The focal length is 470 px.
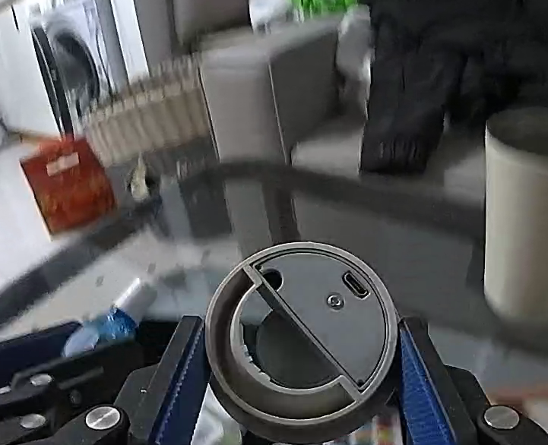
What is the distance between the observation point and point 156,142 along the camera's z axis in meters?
1.130

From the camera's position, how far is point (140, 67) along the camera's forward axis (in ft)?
4.589

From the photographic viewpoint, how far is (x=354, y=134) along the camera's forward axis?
2.785 feet

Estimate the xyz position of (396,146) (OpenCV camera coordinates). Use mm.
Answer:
(184, -115, 682)

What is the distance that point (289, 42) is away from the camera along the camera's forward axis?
0.831 m

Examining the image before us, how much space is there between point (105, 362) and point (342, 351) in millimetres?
92

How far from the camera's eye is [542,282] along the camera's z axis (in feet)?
0.852

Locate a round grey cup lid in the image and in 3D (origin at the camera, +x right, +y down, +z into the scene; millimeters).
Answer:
[302, 342], at (7, 31, 118)

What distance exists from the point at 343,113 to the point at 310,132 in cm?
10.5

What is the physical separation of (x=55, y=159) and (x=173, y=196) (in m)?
0.974

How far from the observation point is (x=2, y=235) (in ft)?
5.187

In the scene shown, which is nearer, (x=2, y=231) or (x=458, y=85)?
(x=458, y=85)

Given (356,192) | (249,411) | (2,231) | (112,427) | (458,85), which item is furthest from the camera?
(2,231)

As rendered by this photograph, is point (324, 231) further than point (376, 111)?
No

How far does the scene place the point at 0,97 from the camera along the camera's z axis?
255.7 centimetres

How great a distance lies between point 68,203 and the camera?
1449 mm

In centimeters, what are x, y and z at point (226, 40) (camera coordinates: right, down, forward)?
(-14.7, -53.8, 130.8)

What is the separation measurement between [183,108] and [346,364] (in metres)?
1.052

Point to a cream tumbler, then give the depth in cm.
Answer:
(541, 213), 23.3 cm
